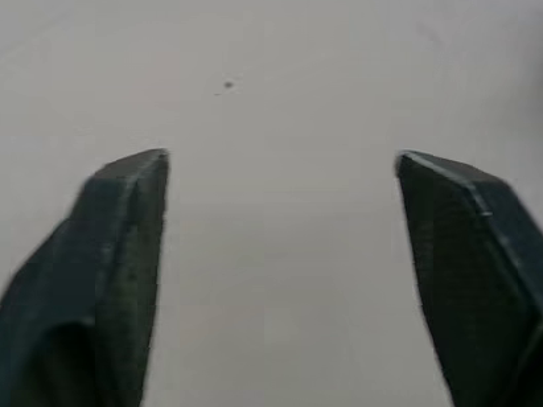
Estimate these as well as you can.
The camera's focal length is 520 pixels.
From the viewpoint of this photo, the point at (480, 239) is 7 cm away.
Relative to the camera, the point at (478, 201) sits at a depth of 7 cm.
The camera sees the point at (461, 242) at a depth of 7 cm.
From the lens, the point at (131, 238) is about 7 cm away.
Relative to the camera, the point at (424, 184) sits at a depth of 9 cm.
